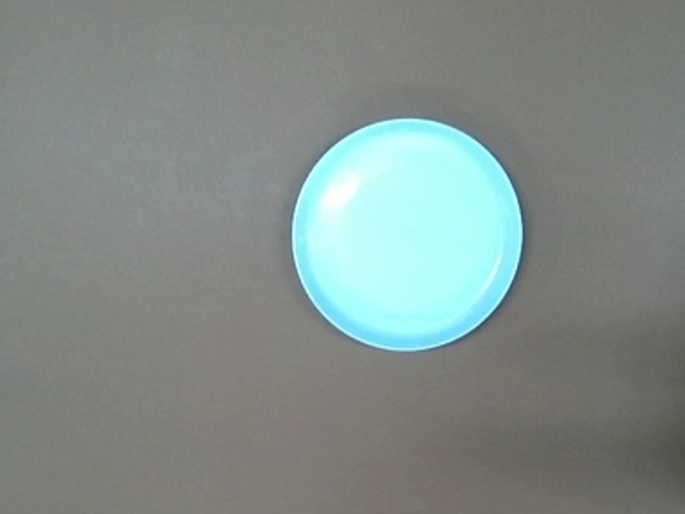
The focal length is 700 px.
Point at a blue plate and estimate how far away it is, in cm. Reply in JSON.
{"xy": [408, 222], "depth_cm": 57.4}
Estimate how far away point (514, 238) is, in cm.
56.0
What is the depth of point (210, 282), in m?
0.599
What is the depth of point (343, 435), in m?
0.612
